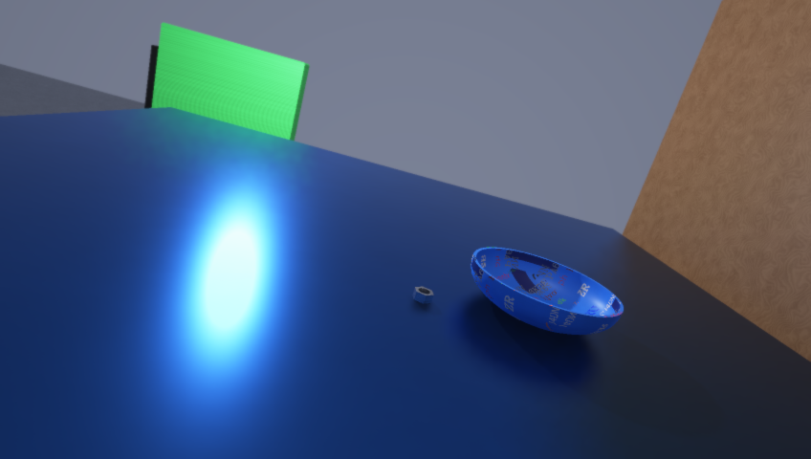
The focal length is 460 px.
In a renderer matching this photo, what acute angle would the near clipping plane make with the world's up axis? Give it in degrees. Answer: 16 deg
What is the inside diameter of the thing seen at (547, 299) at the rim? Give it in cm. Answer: 14.0 cm
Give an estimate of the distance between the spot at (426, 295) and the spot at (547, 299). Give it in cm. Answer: 15.9 cm
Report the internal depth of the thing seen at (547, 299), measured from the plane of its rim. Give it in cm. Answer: 3.3 cm
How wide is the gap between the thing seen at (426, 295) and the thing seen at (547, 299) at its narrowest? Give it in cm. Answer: 4.5 cm
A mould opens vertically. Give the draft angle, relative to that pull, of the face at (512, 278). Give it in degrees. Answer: 59 deg
